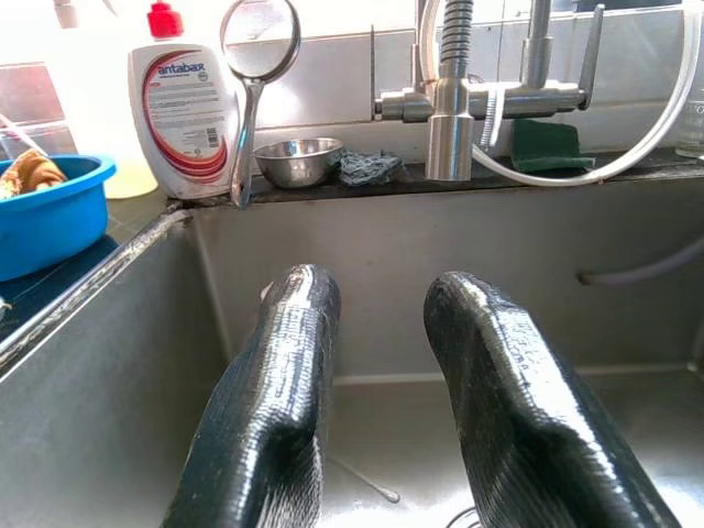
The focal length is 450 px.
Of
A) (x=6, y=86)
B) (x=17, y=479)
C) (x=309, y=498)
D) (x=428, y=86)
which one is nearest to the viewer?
(x=309, y=498)

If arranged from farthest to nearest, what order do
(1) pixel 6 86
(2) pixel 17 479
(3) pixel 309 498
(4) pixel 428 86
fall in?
1. (1) pixel 6 86
2. (4) pixel 428 86
3. (2) pixel 17 479
4. (3) pixel 309 498

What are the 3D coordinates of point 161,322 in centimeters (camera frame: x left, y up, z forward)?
(15.4, -4.8, 35.0)

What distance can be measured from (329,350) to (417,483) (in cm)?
37.4

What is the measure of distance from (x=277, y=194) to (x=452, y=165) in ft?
0.732

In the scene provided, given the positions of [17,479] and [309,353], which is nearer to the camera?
[309,353]

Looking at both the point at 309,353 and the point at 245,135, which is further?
the point at 245,135

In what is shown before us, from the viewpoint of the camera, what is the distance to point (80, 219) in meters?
0.298

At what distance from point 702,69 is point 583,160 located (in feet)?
0.447

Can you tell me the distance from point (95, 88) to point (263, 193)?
0.174 meters

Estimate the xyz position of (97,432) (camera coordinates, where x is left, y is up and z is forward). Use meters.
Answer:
(0.156, -0.103, 0.264)

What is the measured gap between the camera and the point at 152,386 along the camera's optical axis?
1.084 ft

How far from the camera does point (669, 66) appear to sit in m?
0.408

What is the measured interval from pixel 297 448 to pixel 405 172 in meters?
0.386

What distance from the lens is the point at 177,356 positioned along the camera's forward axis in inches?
14.77

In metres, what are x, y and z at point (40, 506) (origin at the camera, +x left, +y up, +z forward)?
(0.155, -0.120, 0.216)

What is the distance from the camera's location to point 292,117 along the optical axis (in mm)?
433

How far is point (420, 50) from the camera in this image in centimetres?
36.9

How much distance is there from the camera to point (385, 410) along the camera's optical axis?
1.544 ft

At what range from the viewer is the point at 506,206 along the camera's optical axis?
0.411 m

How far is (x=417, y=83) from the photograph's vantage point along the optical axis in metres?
0.384

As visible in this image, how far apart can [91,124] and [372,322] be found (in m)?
0.333

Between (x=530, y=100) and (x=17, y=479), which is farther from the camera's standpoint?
(x=530, y=100)
